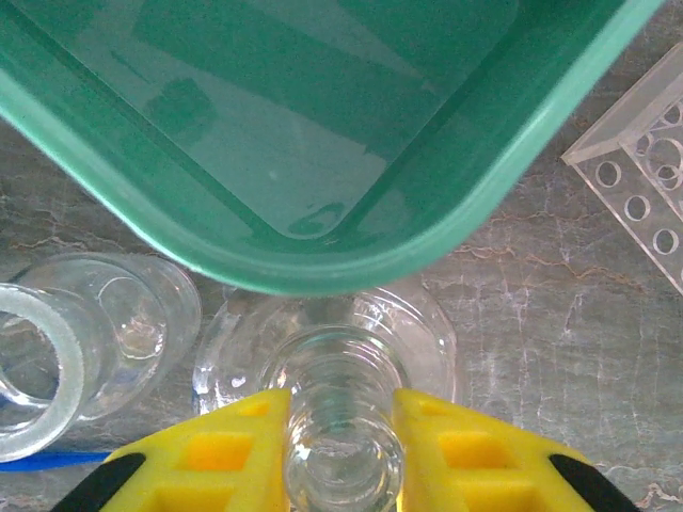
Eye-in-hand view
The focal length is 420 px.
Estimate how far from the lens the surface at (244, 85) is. 158 millimeters.
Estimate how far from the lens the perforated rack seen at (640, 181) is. 171 millimeters.
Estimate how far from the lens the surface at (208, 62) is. 157 millimeters.
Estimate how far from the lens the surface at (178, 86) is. 156 millimeters.
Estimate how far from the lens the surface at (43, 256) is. 154 millimeters.
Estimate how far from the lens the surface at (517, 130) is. 43 millimeters.
